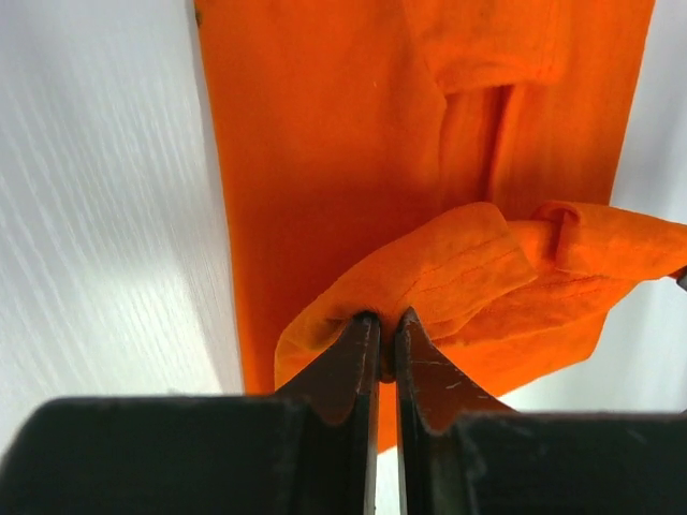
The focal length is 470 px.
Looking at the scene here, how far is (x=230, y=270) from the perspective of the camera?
0.594ft

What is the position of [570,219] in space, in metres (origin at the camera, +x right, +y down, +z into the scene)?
(0.098, -0.017, 0.192)

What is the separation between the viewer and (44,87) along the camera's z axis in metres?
0.14

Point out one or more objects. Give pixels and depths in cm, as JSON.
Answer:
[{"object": "white table", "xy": [52, 215], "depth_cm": 14.8}]

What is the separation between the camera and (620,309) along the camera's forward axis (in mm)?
335

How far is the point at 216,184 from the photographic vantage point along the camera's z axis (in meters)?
0.17

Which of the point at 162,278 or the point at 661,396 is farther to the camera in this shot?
the point at 661,396

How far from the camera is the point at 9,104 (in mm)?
134

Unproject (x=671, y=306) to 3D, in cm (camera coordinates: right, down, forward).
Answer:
(28.5, 4.2, 37.5)

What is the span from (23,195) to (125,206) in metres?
0.03

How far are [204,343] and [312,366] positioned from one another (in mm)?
105

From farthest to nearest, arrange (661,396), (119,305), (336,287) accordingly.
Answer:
1. (661,396)
2. (119,305)
3. (336,287)

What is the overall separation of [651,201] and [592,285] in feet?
0.41

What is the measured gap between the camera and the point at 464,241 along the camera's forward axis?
169 millimetres

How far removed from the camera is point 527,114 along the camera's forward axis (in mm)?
212

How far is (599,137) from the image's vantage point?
24.5 centimetres

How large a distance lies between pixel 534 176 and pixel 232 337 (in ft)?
0.54

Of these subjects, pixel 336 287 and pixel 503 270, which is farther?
pixel 503 270
